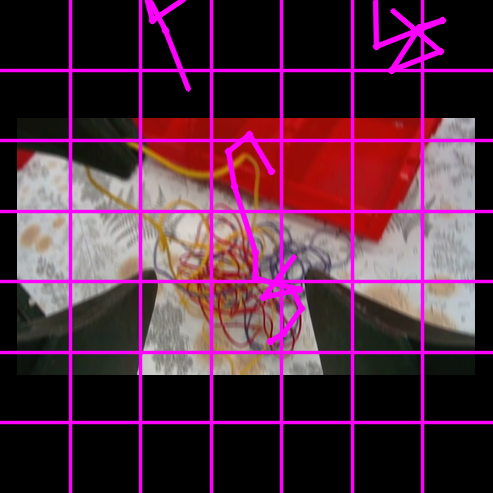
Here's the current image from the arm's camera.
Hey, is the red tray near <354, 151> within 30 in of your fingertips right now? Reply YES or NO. YES
